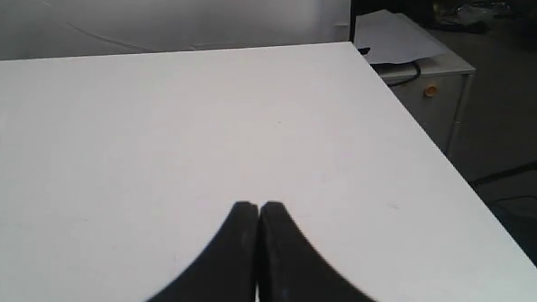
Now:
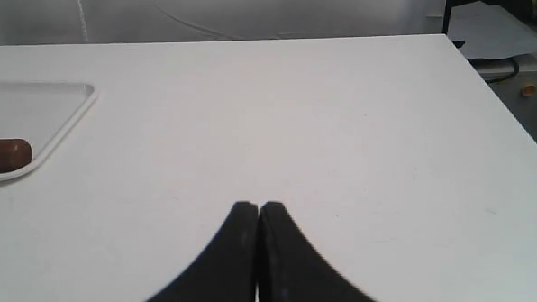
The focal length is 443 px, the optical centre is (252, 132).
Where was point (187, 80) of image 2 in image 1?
[97, 96]
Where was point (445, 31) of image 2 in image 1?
[352, 39]
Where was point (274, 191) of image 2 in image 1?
[188, 204]
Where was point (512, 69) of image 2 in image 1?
[414, 72]
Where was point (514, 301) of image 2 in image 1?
[415, 290]
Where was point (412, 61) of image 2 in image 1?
[321, 68]
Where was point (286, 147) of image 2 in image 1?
[201, 158]
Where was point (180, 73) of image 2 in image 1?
[90, 88]
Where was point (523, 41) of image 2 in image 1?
[423, 45]
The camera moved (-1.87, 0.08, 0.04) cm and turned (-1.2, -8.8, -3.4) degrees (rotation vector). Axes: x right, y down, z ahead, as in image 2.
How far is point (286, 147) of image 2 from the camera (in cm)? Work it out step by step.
Same point in image 1: (201, 158)
Lens distortion: small
Without the rotation = (201, 158) rotated by (1.2, 8.8, 3.4) degrees = (268, 148)
Shift in x = 268 - 286 = -18 px
Pixels from centre = 268 - 252 = 16 px
Depth = (focal length · move right - pixels from centre · move ahead) / shift = (443 · (-1.87) - 16 · 0.04) / (-18) = (-828.41 - 0.64) / (-18) = -829.05 / (-18) = 46.1 cm
